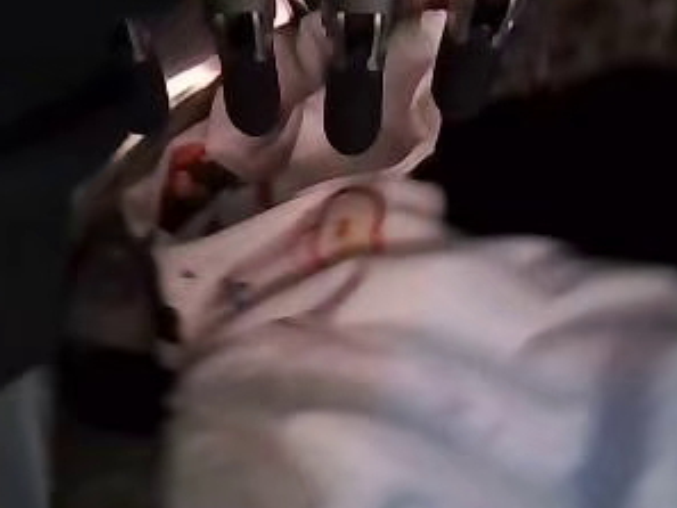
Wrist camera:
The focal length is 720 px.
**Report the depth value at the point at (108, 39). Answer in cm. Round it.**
approx. 7 centimeters

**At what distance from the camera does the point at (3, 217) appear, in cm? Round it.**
approx. 7 centimeters

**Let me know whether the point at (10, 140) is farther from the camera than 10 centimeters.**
no

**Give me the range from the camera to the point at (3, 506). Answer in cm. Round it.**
approx. 10 centimeters

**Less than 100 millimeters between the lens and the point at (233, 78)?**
no

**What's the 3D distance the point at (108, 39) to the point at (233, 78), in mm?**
approx. 108 millimeters

